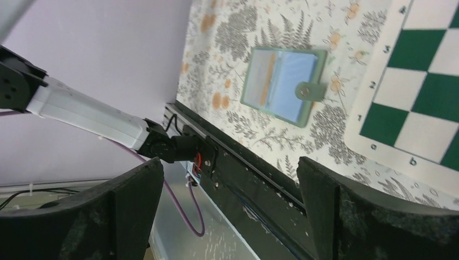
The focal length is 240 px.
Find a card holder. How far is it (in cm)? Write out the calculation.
Position in the image: (281, 84)
Edges: (277, 118), (293, 49)
Apparent size = √((293 − 277)² + (118 − 49)²) = 71 px
Real size ≈ 10.3 cm
Distance = focal length × real size / apparent size = 240 × 10.3 / 71 = 34.8 cm
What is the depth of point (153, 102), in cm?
81.0
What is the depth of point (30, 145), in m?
0.666
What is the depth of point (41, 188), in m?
0.703
